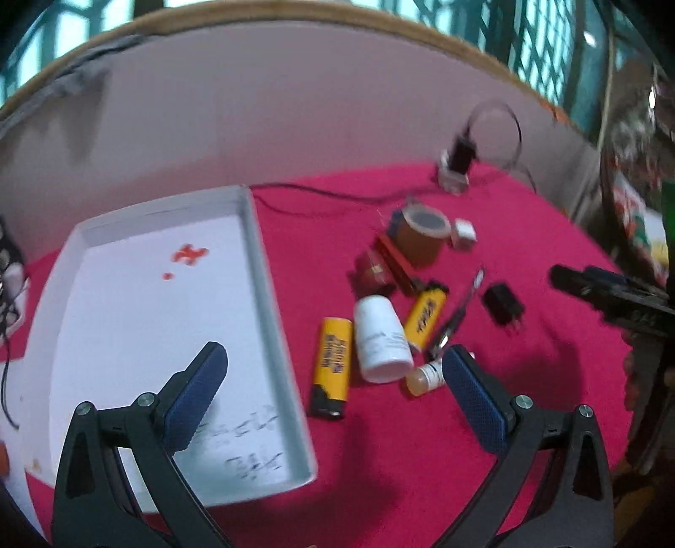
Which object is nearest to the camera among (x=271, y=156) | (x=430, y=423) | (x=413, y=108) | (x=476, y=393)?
(x=476, y=393)

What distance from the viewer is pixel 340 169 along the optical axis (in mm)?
408

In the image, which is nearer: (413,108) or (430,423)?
(430,423)

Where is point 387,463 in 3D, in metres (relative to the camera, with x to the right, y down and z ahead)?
(0.037, 0.126, 0.140)

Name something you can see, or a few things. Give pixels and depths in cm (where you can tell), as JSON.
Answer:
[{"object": "white cube charger", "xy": [464, 232], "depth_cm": 28.2}, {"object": "white bottle", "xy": [380, 337], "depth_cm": 16.7}, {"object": "stand", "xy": [6, 270]}, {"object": "small vial", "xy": [426, 377], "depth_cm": 16.8}, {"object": "black plug", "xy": [502, 304], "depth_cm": 21.5}, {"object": "pen", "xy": [460, 312], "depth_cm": 22.2}]

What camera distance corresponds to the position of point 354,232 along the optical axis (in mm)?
302

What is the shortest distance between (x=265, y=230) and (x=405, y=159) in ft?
1.04

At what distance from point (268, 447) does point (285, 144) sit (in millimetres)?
363

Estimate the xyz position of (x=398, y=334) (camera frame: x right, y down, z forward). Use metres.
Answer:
(0.045, 0.040, 0.171)

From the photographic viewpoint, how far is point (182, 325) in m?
0.20

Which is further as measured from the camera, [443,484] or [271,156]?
[271,156]

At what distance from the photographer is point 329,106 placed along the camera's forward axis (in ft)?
1.05

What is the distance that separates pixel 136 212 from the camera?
0.25 meters

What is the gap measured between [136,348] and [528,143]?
1.04 m

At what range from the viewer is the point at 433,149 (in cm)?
45.8

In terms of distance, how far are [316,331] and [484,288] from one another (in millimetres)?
191

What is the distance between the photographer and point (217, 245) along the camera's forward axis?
266 millimetres

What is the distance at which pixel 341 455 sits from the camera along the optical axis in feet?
0.47
